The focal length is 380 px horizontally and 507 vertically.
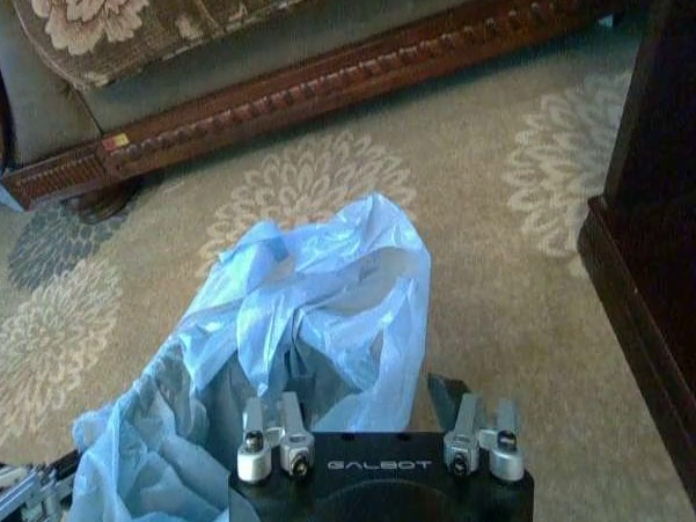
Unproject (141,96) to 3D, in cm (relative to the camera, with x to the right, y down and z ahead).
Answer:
(-41.2, -24.7, 75.3)

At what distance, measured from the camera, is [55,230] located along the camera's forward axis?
972mm

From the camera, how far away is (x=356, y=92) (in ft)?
2.472

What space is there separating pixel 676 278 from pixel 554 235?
17.1cm

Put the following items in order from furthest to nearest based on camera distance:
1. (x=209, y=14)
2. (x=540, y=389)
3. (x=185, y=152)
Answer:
(x=185, y=152)
(x=209, y=14)
(x=540, y=389)

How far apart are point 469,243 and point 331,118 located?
43.7 cm

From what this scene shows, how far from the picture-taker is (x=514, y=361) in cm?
49.3

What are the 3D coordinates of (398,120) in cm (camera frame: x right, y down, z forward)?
(11.2, -23.0, 82.9)

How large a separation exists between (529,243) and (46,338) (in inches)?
36.41

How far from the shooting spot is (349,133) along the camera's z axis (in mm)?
854

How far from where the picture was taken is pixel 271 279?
0.983 ft

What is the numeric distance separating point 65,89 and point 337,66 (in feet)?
1.753

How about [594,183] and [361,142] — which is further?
[361,142]

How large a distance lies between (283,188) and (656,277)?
0.642m

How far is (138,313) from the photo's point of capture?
0.734 meters

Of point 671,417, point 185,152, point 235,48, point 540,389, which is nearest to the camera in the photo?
point 671,417

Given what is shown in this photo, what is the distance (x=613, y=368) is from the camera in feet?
1.500

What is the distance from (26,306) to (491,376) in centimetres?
97.4

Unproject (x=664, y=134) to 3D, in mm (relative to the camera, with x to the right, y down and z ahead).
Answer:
(353, -106, 419)

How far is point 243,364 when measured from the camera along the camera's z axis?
0.279 meters

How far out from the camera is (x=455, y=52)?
0.715 m

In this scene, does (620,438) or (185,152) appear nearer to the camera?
(620,438)

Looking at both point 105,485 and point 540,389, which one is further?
point 540,389
